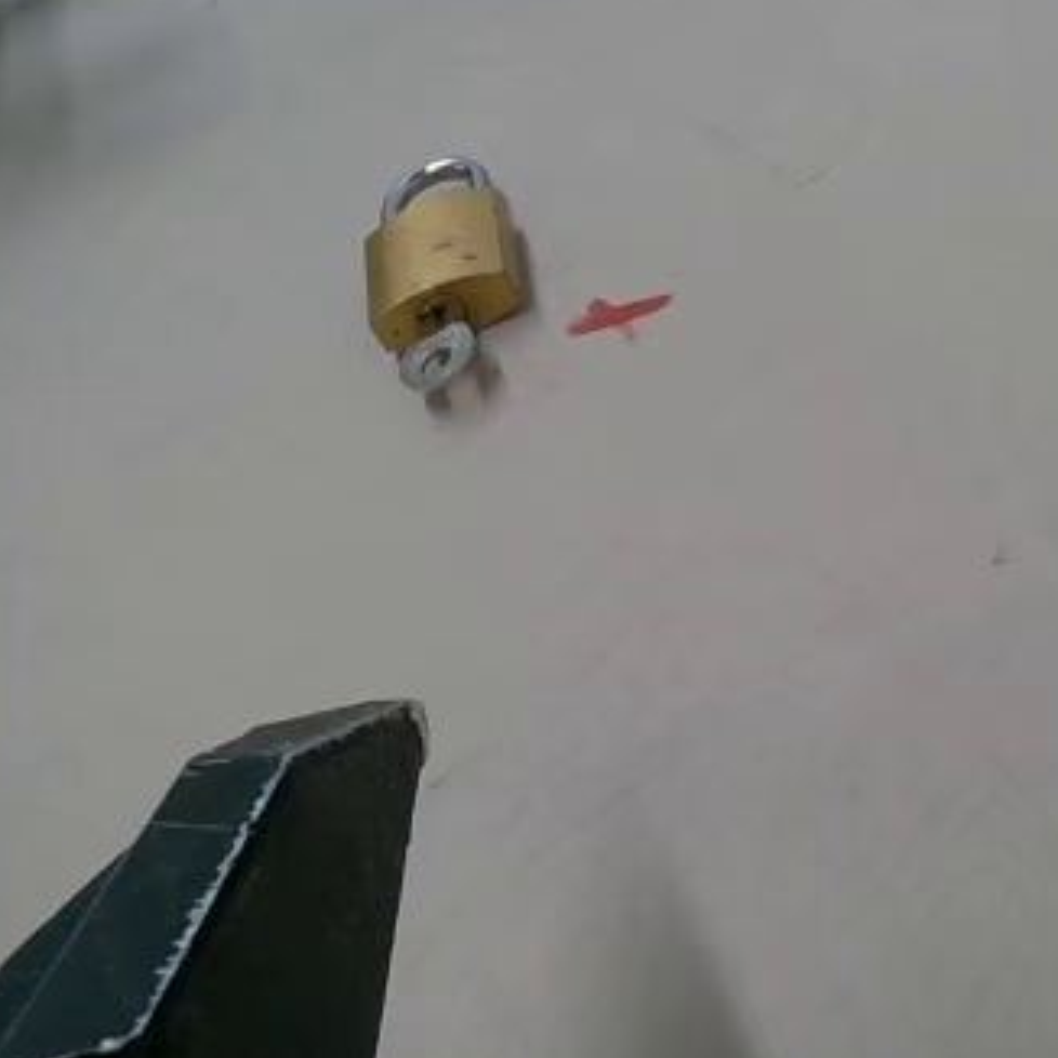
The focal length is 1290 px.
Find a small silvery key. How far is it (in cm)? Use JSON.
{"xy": [436, 358], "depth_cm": 20.9}
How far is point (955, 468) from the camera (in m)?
0.174
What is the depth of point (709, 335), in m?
0.204
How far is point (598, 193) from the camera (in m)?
0.234
